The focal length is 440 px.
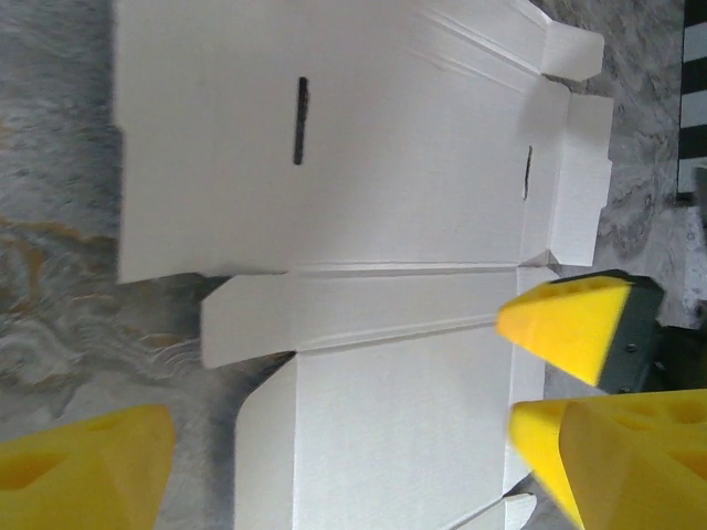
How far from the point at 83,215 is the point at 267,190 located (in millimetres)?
75

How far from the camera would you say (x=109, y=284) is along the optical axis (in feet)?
0.53

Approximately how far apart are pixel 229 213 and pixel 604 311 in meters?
0.18

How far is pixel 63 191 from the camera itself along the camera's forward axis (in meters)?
0.15

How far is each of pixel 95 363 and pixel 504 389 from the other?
0.905 feet

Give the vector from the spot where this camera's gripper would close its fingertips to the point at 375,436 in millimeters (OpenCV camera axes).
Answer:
(8, 64, 158)

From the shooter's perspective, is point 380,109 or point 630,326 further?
point 380,109

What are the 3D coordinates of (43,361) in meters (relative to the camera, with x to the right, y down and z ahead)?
(-0.111, 0.034, 0.151)

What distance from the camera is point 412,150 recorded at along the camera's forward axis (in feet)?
0.84

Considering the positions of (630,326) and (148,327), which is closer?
(148,327)

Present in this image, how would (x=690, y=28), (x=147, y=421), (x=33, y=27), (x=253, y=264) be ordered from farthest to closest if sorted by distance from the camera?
(x=690, y=28), (x=253, y=264), (x=33, y=27), (x=147, y=421)

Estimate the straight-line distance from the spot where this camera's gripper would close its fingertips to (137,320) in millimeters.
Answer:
117

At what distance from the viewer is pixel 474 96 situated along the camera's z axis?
0.29 metres

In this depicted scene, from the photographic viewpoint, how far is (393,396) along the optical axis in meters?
0.26

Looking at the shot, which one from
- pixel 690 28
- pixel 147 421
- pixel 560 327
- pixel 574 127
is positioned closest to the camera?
pixel 147 421

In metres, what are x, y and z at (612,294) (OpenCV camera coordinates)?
(0.123, 0.014, 0.208)

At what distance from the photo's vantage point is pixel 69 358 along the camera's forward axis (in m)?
0.15

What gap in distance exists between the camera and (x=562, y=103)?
0.36 m

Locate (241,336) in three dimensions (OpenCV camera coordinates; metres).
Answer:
(-0.053, 0.032, 0.195)

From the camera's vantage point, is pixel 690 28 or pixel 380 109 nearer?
pixel 380 109

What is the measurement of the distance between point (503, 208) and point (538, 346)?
12.5cm

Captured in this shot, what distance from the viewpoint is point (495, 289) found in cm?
31.6

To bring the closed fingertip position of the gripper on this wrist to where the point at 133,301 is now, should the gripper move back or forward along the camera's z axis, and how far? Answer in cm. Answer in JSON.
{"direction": "forward", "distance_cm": 7.4}

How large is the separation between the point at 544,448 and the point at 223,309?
0.14 metres

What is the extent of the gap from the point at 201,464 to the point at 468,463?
0.652 ft

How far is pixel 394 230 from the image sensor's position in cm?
25.0

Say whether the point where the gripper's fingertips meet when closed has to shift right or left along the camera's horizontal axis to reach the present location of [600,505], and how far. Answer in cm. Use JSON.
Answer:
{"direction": "right", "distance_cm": 4.3}
